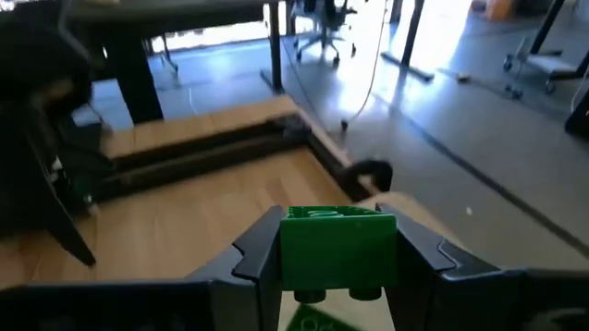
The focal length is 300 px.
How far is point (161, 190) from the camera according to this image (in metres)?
0.421

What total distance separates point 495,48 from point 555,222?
3.093m

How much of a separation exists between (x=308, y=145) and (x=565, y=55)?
400.9 cm

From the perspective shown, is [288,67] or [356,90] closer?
[356,90]

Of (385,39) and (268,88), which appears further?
(385,39)

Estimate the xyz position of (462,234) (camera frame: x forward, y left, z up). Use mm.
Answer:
(1452, -834, -341)

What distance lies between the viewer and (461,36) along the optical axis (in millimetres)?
4053

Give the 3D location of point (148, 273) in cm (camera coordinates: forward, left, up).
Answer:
(32.2, 15.8, -11.6)

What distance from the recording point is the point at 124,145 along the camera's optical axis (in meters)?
0.485

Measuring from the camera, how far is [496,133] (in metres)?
2.177

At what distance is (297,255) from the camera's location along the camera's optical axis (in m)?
0.081

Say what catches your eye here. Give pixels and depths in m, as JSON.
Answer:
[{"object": "green block", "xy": [337, 248], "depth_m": 0.080}]

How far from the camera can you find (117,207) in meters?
0.398

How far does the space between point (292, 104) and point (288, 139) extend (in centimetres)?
11.9

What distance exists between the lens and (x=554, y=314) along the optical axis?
35mm

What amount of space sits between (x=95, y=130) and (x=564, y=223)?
6.674ft

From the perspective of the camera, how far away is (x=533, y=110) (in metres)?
2.463

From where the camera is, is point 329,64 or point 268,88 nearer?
point 268,88
